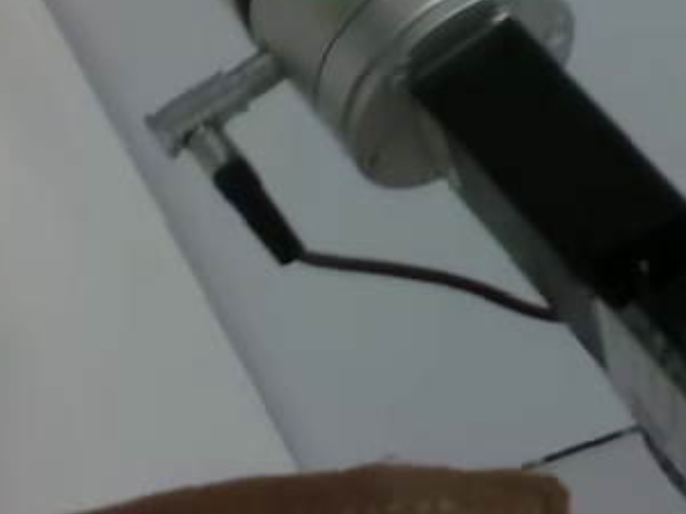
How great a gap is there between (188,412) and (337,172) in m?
0.15

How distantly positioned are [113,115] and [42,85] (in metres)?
0.09

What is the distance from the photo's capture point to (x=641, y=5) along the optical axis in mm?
718

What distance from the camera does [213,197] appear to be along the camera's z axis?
30.77 inches

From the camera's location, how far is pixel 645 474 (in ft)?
2.65

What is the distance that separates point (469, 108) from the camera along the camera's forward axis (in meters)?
0.23

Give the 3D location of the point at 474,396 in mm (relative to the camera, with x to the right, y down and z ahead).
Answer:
(78, 84, 829)

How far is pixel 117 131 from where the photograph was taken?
761mm

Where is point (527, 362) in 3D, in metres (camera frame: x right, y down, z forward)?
(0.109, 0.063, 0.817)

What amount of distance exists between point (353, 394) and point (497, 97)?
61.2 cm

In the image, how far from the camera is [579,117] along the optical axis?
227mm

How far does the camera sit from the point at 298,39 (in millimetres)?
249

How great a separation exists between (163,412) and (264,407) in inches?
6.19

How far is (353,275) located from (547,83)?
0.57 meters

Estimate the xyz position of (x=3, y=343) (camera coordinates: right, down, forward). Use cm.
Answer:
(-12.9, 3.3, 55.5)

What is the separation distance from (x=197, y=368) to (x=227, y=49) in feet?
0.56

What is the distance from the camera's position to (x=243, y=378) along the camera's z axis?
81.3cm

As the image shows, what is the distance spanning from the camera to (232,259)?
0.80m
